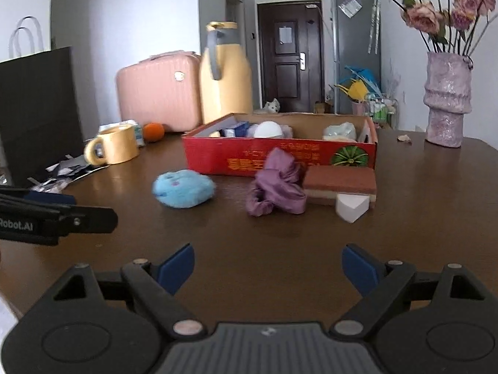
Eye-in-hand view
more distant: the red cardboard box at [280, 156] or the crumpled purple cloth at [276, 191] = the red cardboard box
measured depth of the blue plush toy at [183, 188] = 35.9 cm
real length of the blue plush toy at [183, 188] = 9.2 cm
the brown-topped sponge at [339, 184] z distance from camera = 35.3 cm
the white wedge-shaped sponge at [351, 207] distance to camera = 31.8 cm
